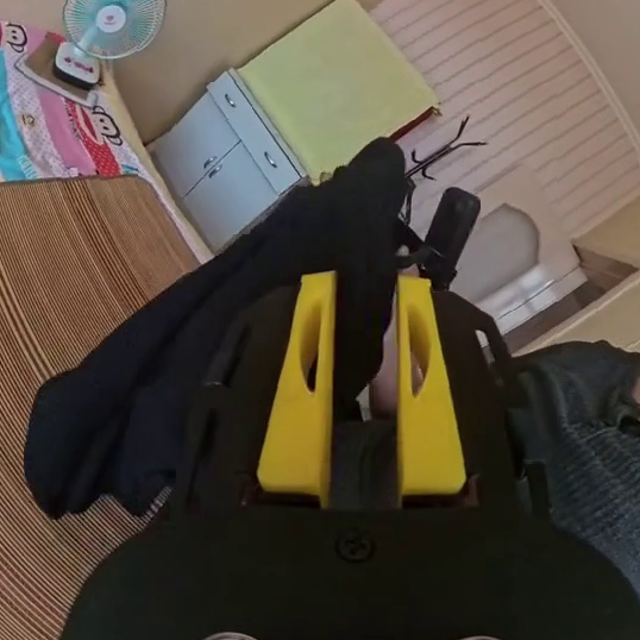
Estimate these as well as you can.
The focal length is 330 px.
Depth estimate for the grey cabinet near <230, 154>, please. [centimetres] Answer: 287.6 centimetres
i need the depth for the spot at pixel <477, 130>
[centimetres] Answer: 276.1 centimetres
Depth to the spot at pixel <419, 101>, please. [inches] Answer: 98.6 inches
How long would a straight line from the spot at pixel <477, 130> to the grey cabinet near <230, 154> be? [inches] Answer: 97.4 inches
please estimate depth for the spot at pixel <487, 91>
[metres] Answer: 2.590 metres
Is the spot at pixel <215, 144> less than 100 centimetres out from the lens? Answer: No
